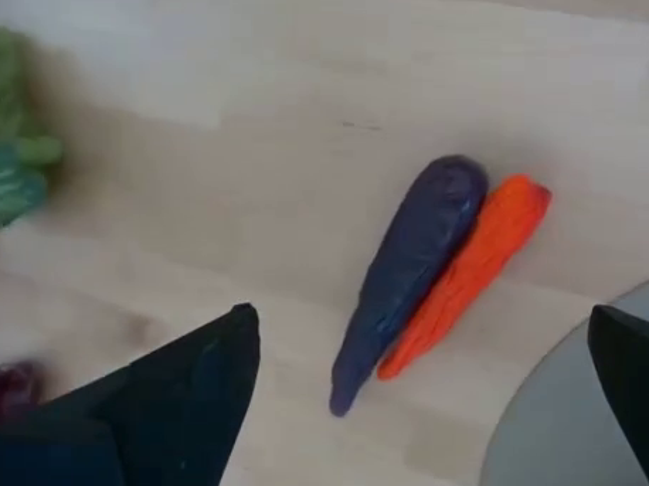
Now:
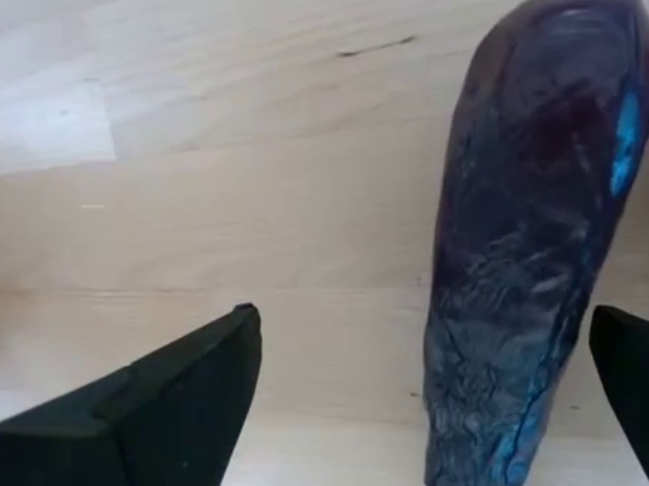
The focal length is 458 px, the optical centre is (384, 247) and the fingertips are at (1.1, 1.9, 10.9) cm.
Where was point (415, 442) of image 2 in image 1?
[340, 322]
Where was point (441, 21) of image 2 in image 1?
[393, 126]
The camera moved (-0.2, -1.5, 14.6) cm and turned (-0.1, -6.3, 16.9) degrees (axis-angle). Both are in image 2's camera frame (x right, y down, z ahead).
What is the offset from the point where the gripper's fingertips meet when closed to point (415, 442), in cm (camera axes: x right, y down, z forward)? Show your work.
Match in image 1: (340, 322)
Lens distortion: small
Without the rotation = (340, 322) rotated by (0.1, 6.3, -16.9) degrees = (413, 323)
Parallax in y = 323 - 442 = -119 px
Pixels from centre = 323 - 247 = 76 px
Depth = (focal length * move down - pixels from centre * move ahead) / parallax = (458 * (-1.5) - 76 * 14.6) / (-119) = (-687 - 1109.6) / (-119) = -1796.6 / (-119) = 15.1 cm
Right of the camera = (x - centre x) * depth / focal length = (415 - 384) * 15.1 / 458 = 1.0 cm
Down from the camera = (y - centre y) * depth / focal length = (442 - 247) * 15.1 / 458 = 6.4 cm
From the fingertips = (right, down, depth) - fingertips = (1.0, 6.4, 15.1) - (1.1, 1.9, 10.9) = (-0.1, 4.5, 4.2) cm
Between the fingers? no
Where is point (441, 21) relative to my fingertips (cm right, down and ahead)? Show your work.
Match in image 1: (393, 126)
Lens distortion: small
Without the rotation = (393, 126) rotated by (0.1, 6.3, -16.9) degrees = (407, 120)
Parallax in y = 120 - 21 = 99 px
Pixels from centre = 120 - 247 = -127 px
Depth = (focal length * move down - pixels from centre * move ahead) / parallax = (458 * (-1.5) - (-127) * 14.6) / 99 = (-687 - (-1854.2)) / 99 = 1167.2 / 99 = 11.8 cm
Right of the camera = (x - centre x) * depth / focal length = (441 - 384) * 11.8 / 458 = 1.5 cm
Down from the camera = (y - centre y) * depth / focal length = (21 - 247) * 11.8 / 458 = -5.8 cm
From the fingertips = (right, down, depth) - fingertips = (1.5, -5.8, 11.8) - (1.1, 1.9, 10.9) = (0.4, -7.7, 0.9) cm
Between the fingers? no
